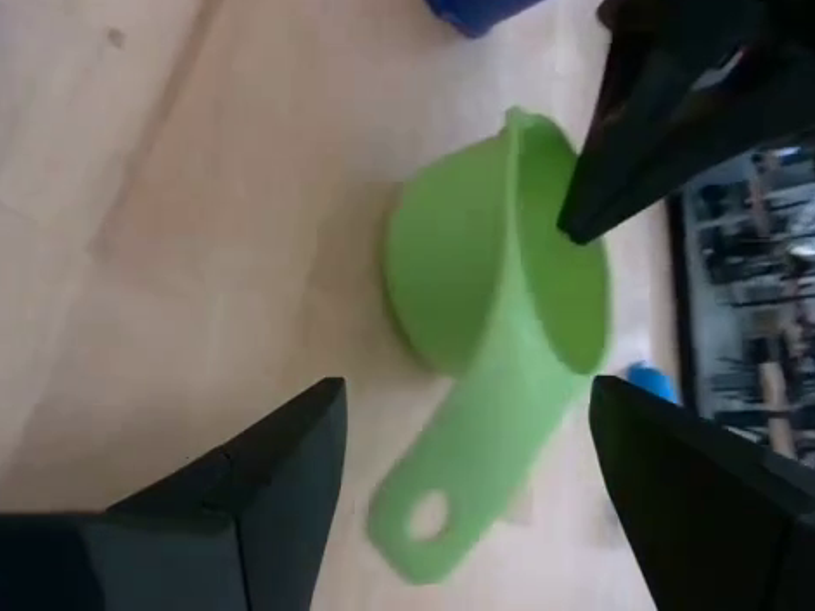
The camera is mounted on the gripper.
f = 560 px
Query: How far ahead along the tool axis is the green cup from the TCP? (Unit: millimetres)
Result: 31mm.
